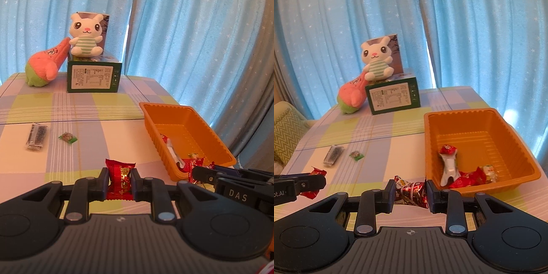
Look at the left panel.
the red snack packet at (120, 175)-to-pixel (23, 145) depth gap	167 millimeters
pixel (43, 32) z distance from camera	626 millimeters
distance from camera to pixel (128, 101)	584 millimeters
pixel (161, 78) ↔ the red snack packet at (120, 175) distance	898 millimeters
